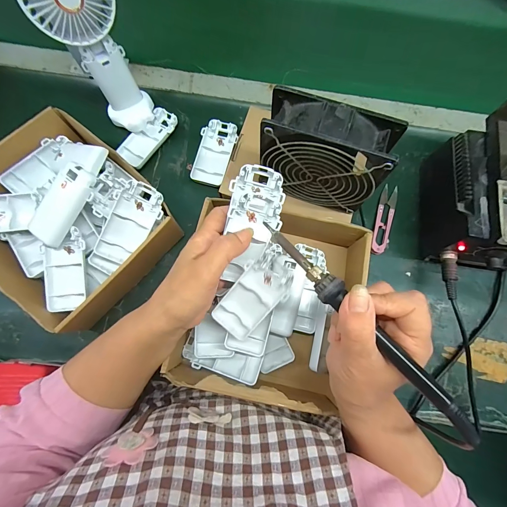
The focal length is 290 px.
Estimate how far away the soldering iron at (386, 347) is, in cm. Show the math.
Edge pixels: (266, 222), (475, 447)
Real span across the view ≈ 23.0 cm
Apparent span = √((475 − 266)² + (447 − 222)²) = 307 px
Depth = focal length × real span ÷ apparent span = 290 × 23.0 ÷ 307 = 21.7 cm
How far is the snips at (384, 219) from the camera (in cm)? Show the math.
Edge pixels: (387, 184), (373, 253)
Real span across the view ≈ 9.7 cm
Apparent span = √((387 − 373)² + (253 − 184)²) = 70 px
Depth = focal length × real span ÷ apparent span = 290 × 9.7 ÷ 70 = 40.2 cm
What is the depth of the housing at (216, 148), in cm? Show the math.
Edge pixels: (222, 121), (206, 184)
Real span across the view ≈ 9.2 cm
Apparent span = √((222 − 206)² + (184 − 121)²) = 65 px
Depth = focal length × real span ÷ apparent span = 290 × 9.2 ÷ 65 = 41.0 cm
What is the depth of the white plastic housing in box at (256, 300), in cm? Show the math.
Edge pixels: (280, 259), (223, 328)
Real span across the view ≈ 9.1 cm
Apparent span = √((280 − 223)² + (328 − 259)²) = 89 px
Depth = focal length × real span ÷ apparent span = 290 × 9.1 ÷ 89 = 29.7 cm
